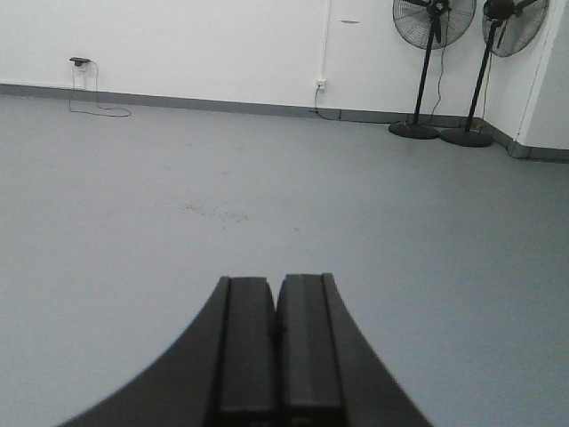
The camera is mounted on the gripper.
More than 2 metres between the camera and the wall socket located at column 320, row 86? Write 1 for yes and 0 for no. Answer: 1
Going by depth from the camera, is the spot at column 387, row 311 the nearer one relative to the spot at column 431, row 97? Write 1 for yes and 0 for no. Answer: 1
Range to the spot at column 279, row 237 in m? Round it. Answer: 1.9 metres
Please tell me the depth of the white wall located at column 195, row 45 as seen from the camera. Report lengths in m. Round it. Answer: 3.6 metres
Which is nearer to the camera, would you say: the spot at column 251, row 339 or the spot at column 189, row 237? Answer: The spot at column 251, row 339
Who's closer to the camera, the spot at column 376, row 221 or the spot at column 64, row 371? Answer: The spot at column 64, row 371
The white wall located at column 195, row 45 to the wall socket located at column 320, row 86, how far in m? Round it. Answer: 1.1 metres
